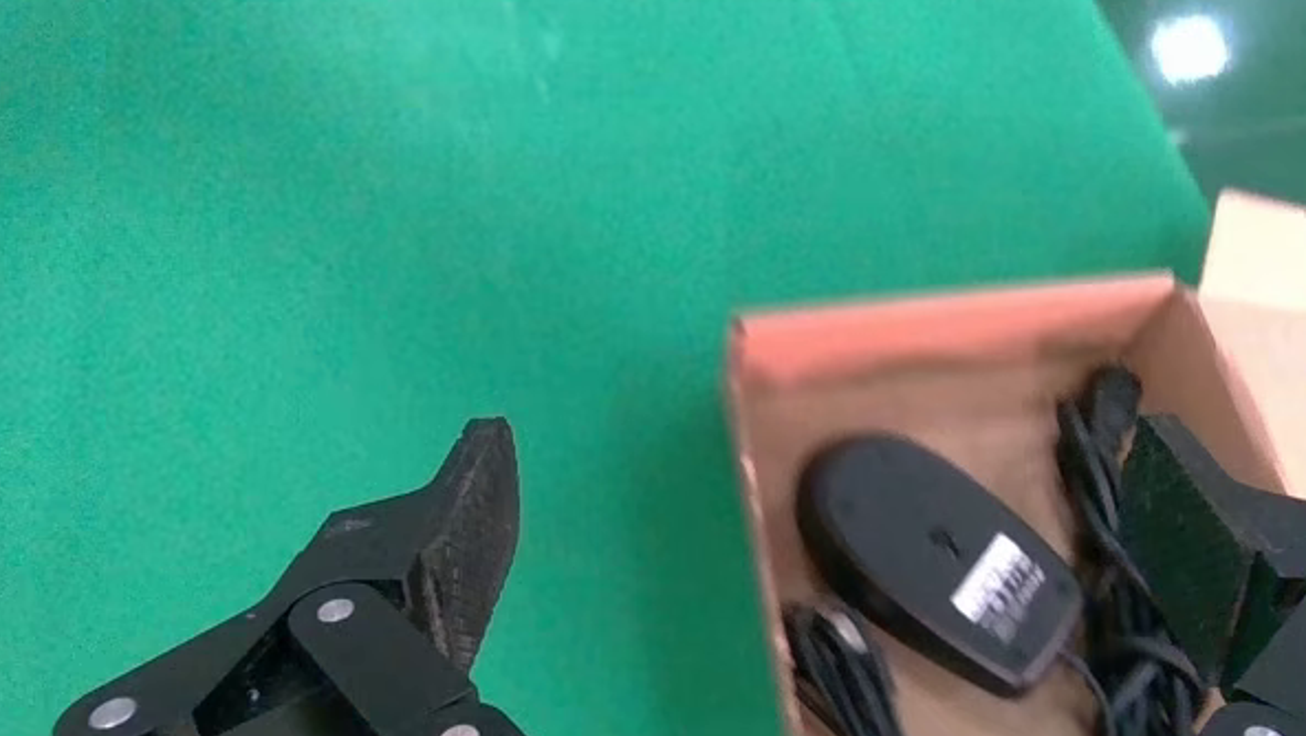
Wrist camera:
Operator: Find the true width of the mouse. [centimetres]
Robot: 6
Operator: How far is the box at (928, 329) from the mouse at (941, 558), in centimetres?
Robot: 9
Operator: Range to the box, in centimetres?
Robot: 36
